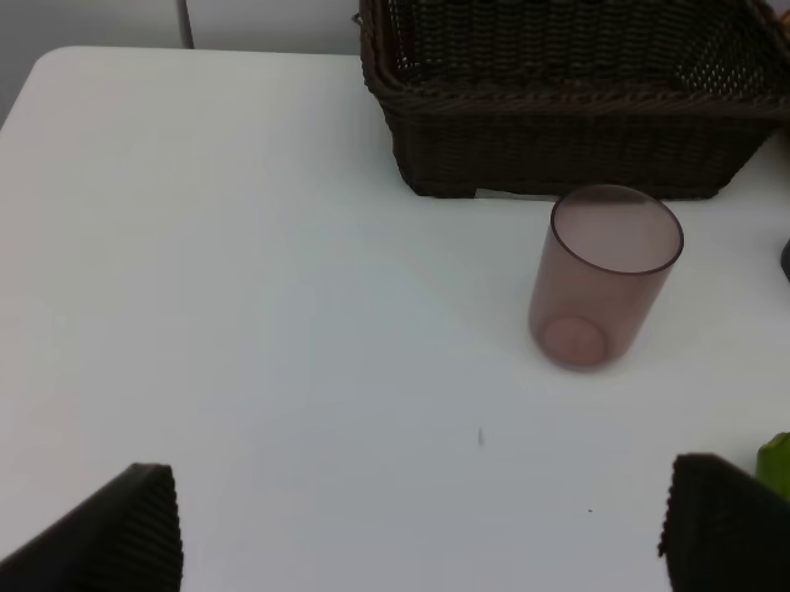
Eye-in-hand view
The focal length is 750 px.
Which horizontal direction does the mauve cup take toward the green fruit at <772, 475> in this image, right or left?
right

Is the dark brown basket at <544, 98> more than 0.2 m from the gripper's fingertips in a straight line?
yes

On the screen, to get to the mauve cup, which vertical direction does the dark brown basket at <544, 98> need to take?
down

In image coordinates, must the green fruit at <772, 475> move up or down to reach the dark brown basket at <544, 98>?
up

